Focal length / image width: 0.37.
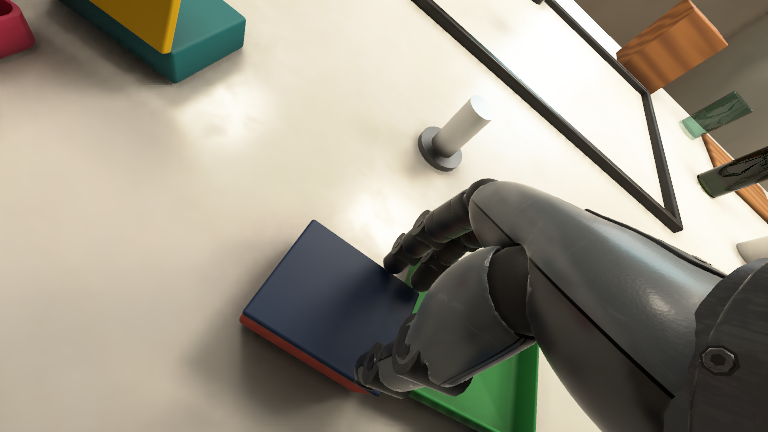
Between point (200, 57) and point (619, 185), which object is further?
point (619, 185)

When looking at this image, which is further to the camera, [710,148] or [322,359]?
[710,148]

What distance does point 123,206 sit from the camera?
7.39 inches

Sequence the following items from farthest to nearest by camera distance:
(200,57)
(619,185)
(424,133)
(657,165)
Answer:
(657,165)
(619,185)
(424,133)
(200,57)

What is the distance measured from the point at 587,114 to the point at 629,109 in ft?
0.862

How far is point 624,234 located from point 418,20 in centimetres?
48.8

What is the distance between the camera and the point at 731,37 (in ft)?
7.873

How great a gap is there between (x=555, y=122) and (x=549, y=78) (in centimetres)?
15.2

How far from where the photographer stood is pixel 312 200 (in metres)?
0.250

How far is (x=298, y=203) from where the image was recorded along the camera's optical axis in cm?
24.3

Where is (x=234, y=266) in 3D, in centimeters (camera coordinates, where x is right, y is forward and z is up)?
(-9.9, 20.2, -3.3)

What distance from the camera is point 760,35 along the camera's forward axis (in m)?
2.182

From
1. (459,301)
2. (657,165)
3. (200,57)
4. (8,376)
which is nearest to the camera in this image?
(459,301)

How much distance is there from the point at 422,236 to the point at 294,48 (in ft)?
0.847

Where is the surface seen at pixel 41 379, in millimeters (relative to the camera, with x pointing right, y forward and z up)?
(-161, 144, -77)

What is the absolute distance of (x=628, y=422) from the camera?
5.1cm

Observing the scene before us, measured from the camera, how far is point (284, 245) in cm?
22.4

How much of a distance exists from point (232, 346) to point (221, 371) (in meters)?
0.014

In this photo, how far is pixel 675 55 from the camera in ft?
2.681

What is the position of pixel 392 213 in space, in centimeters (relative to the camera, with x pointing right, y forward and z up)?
(0.8, 28.2, 0.2)

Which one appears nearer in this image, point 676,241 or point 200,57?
point 200,57

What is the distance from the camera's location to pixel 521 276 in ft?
0.256

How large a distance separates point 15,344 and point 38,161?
102 mm
